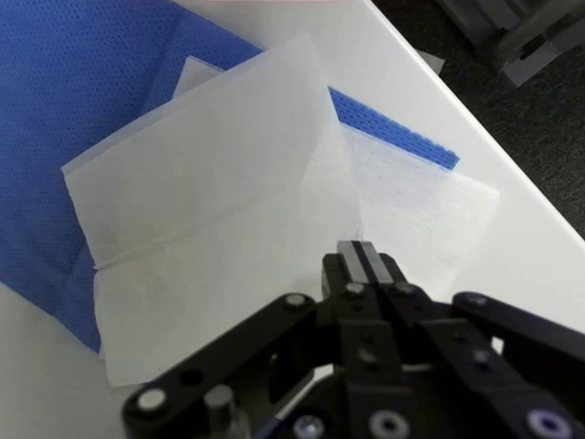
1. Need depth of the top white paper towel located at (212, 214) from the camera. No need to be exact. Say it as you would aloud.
Two hundred sixty-eight millimetres
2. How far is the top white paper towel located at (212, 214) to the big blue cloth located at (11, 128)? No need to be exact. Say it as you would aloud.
One hundred sixty-seven millimetres
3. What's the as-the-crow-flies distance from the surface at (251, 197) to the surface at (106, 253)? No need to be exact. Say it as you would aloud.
One hundred seventeen millimetres
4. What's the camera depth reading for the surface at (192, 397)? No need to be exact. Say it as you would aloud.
Eighty-three millimetres
